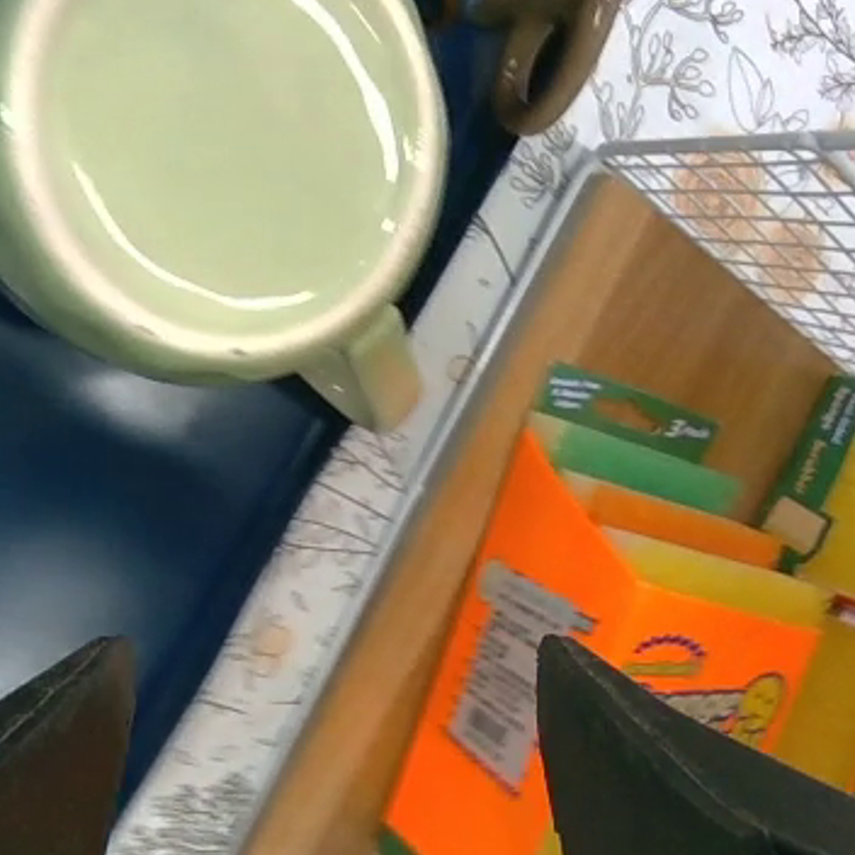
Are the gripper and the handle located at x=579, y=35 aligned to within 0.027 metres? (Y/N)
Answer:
N
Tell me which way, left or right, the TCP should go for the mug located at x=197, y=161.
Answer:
left
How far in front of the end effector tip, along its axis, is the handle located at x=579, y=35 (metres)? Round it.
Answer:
0.15
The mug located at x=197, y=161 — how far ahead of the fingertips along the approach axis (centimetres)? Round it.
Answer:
6
